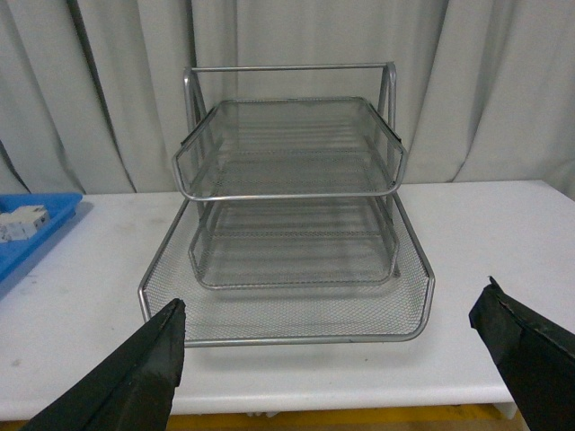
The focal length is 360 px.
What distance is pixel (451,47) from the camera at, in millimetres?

The z-distance from the camera to pixel (451,47) is 588 mm.

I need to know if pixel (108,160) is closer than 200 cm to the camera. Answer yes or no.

yes

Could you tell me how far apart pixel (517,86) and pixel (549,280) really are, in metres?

Measured point to point, pixel (517,86) and pixel (549,280) are 0.339 m apart.

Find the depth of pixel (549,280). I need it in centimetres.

Measured from the camera, pixel (549,280) is 49.2 cm away.

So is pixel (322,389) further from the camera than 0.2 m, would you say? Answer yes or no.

yes

